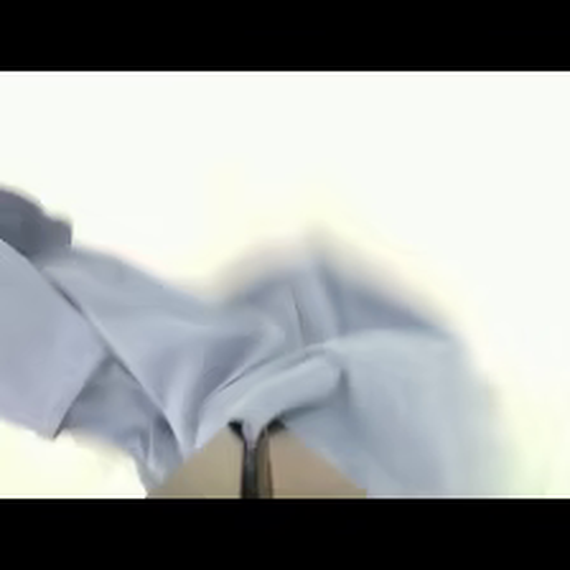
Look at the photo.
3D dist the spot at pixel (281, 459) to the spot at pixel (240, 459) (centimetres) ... 1.1
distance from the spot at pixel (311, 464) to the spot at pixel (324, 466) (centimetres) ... 0.3
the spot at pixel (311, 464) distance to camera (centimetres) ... 15.0
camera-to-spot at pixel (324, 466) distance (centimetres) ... 15.0
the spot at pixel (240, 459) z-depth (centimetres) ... 15.6
